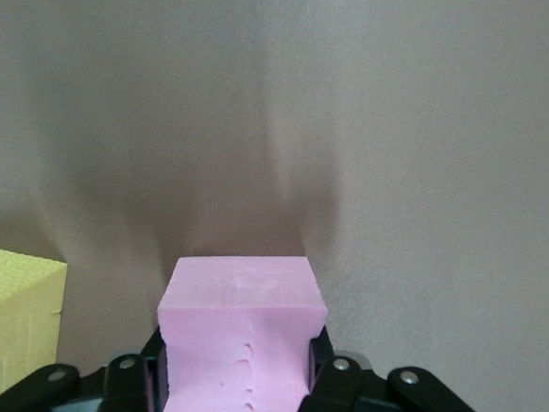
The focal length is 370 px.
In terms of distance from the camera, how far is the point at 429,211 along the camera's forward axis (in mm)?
182

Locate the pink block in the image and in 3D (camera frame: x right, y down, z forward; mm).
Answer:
[242,334], at (-11, 45, 127)

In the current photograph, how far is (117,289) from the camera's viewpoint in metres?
0.19

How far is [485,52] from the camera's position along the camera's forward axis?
0.17 metres

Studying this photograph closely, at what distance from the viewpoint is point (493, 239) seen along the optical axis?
0.603 feet

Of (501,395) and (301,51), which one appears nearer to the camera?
(301,51)

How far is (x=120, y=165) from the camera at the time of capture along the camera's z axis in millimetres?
177

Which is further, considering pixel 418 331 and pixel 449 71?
pixel 418 331

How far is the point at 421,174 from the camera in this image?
7.03 inches

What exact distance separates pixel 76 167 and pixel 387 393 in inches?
6.52

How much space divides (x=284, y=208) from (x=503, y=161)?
0.354 feet

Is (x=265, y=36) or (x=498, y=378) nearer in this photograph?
(x=265, y=36)

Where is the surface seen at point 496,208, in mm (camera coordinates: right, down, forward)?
(109, 1, 181)

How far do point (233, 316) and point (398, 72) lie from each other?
0.430 ft

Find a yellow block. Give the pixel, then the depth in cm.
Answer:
[8,334], 14.8 cm

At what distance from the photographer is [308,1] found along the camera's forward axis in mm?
165

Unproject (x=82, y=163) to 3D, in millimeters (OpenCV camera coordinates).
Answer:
(-94, -21, 177)

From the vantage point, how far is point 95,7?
0.17 meters

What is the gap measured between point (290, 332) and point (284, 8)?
0.14 m
